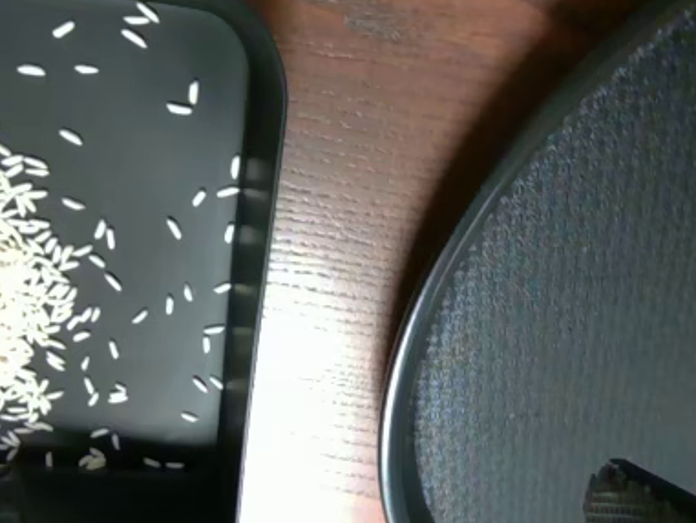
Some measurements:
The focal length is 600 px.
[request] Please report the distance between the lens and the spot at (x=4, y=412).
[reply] 20.0 centimeters.
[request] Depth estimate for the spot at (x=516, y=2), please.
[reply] 16.6 centimeters.
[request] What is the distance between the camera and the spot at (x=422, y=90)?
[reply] 17.4 centimeters.
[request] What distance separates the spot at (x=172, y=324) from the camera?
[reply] 19.4 centimeters.
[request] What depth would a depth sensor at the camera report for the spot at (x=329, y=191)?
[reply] 18.3 centimeters.
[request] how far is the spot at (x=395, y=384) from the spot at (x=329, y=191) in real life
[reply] 6.4 centimeters.
